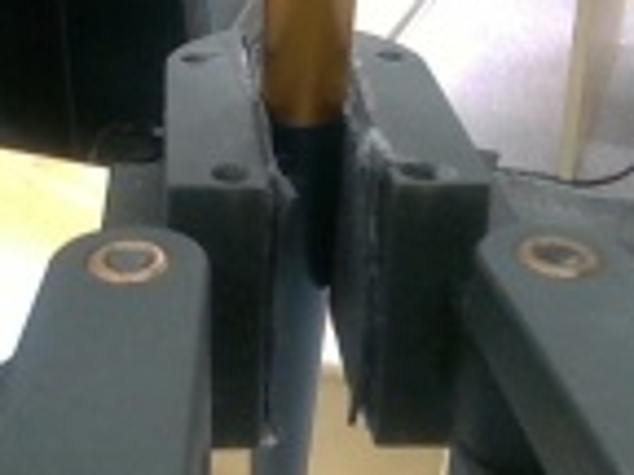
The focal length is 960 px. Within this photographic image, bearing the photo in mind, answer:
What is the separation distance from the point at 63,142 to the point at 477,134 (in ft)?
2.571

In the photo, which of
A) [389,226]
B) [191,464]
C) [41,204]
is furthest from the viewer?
[41,204]

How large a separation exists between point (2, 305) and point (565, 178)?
1.451 m

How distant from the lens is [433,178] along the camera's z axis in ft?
0.271

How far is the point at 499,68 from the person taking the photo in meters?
2.038

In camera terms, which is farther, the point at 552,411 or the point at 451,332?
the point at 451,332

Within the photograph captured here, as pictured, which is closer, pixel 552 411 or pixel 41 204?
pixel 552 411

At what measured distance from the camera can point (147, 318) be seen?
68 millimetres

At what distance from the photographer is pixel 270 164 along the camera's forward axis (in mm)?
88

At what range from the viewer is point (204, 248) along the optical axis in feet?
0.274

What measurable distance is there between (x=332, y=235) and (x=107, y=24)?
140.4 cm

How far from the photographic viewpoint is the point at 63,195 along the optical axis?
1.534 feet

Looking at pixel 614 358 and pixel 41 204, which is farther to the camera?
pixel 41 204

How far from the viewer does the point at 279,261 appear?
4.06 inches

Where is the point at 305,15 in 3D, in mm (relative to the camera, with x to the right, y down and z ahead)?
(-1, -23, 96)

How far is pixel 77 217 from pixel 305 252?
1.195 ft

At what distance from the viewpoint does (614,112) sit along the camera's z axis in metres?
1.872

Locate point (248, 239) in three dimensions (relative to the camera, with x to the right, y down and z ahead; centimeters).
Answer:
(-0.6, 0.0, 8.4)

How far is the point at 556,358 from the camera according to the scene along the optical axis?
66 millimetres

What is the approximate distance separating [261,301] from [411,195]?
0.053 feet

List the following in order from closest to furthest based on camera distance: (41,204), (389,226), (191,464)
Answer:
1. (191,464)
2. (389,226)
3. (41,204)

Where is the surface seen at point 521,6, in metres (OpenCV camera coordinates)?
(0.481, -0.550, 2.286)

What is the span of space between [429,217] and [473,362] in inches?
0.51
